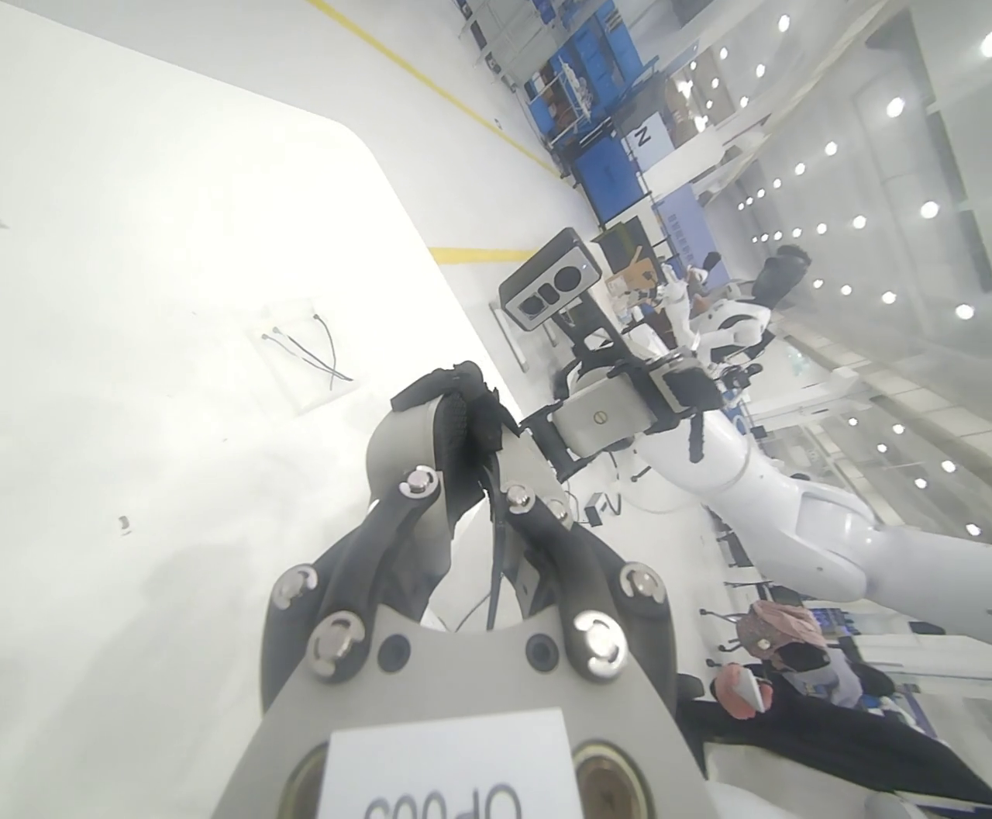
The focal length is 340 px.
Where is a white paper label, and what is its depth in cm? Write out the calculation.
Pixel: (501, 766)
Edge pixels: (327, 763), (572, 763)
Span in the image = 572 - 327 = 245 px
True span ≈ 3.3 cm
Depth = focal length × true span / span in the image = 340 × 3.3 / 245 = 4.6 cm
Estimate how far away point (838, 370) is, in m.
5.106
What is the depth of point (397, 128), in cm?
206.7
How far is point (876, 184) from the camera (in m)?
4.416
